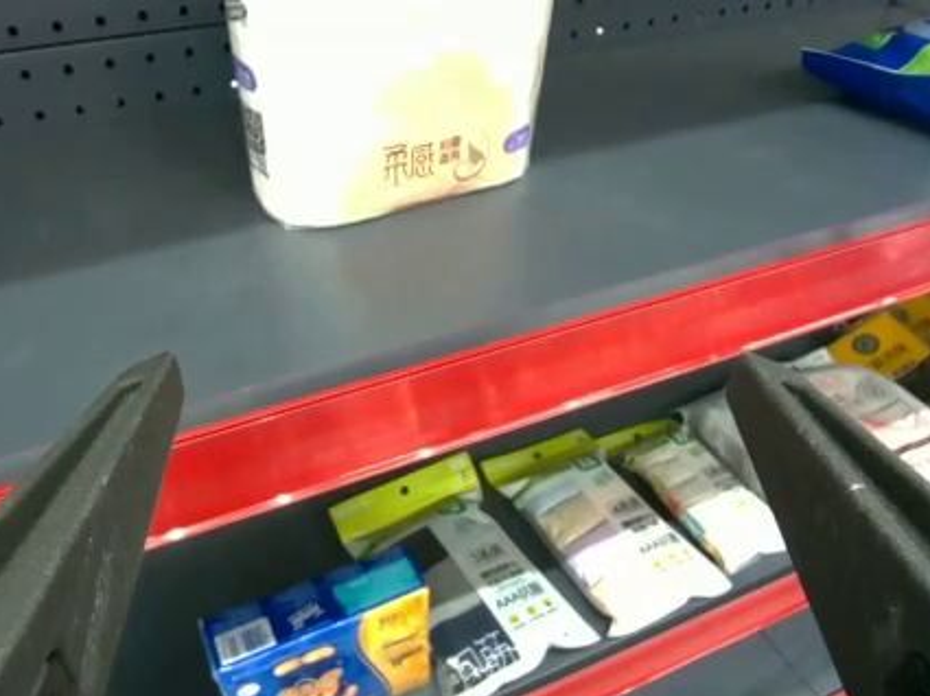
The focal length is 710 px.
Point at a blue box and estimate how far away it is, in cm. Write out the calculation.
Pixel: (322, 648)
Edge pixels: (222, 692), (427, 614)
Size in pixels = √((427 - 222)² + (692 - 614)²) = 219 px
Actual size ≈ 15.8 cm
Depth = focal length · actual size / size in pixels = 710 · 15.8 / 219 = 51.2 cm
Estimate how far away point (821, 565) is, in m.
0.099
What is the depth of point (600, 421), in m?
0.838
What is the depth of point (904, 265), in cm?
37.9
